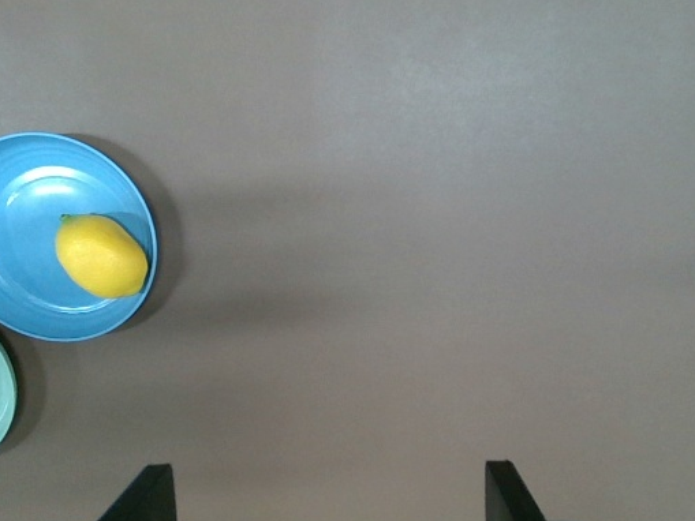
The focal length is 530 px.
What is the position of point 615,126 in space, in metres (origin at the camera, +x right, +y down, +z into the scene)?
(0.249, -0.125, 0.484)

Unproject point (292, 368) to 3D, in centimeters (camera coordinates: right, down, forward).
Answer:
(-5.6, 11.3, 54.6)

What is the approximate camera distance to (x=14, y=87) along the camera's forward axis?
0.495 meters

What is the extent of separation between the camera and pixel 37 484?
584mm

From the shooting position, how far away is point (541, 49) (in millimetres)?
472

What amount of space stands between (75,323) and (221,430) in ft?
0.599

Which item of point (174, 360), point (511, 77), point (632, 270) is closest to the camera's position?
point (511, 77)

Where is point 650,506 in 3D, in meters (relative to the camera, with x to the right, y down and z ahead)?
(0.341, 0.278, 0.569)

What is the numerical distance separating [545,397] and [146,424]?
42.5 cm

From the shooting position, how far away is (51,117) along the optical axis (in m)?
0.500

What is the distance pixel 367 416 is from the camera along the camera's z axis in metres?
0.555

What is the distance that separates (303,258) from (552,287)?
0.815 feet

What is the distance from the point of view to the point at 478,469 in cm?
56.5

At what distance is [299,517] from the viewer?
584 millimetres

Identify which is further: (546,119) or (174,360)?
(174,360)

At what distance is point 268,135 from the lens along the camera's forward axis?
497mm

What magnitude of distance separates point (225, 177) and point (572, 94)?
0.330 metres

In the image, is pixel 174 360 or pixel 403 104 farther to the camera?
pixel 174 360

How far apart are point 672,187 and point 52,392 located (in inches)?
25.95

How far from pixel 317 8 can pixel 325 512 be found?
516mm

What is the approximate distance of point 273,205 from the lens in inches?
20.11

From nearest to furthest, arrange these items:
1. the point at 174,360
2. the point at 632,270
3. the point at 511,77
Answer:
the point at 511,77, the point at 632,270, the point at 174,360

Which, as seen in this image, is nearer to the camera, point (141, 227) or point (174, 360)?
point (141, 227)
